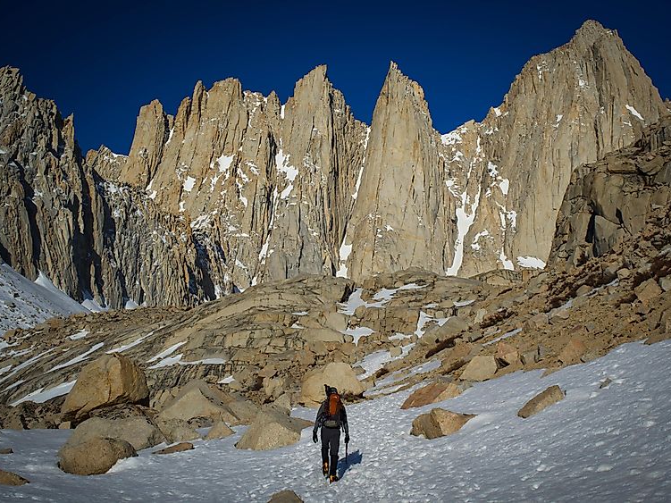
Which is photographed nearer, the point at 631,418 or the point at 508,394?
the point at 631,418

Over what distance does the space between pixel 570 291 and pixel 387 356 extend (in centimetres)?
1543

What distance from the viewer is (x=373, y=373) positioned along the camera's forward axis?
111 feet

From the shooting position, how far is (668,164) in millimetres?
27465

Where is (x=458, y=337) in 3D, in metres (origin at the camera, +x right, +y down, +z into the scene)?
(6.88, 4.79, 30.18)

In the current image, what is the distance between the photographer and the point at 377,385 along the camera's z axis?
27754mm

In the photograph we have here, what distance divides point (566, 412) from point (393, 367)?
21006 millimetres

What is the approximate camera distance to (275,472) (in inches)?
468

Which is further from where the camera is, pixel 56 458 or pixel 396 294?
pixel 396 294

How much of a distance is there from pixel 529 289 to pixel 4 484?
102 feet

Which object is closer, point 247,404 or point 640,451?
point 640,451

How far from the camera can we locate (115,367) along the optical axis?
19150 millimetres

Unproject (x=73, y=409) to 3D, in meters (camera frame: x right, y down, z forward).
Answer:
(-8.98, 5.43, 18.74)

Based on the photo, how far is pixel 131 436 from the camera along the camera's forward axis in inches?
562

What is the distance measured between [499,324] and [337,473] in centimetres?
1902

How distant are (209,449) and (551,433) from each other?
8.91m

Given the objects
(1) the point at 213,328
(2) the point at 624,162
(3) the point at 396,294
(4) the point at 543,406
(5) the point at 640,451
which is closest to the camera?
(5) the point at 640,451

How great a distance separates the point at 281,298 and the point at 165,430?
39.7m

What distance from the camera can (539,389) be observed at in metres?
13.8

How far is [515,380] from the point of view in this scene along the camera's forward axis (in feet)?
53.1

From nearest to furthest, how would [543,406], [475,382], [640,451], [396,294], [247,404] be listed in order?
[640,451]
[543,406]
[475,382]
[247,404]
[396,294]

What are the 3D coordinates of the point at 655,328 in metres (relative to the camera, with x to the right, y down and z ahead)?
(8.52, 2.05, 14.34)

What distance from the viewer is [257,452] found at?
14.3m
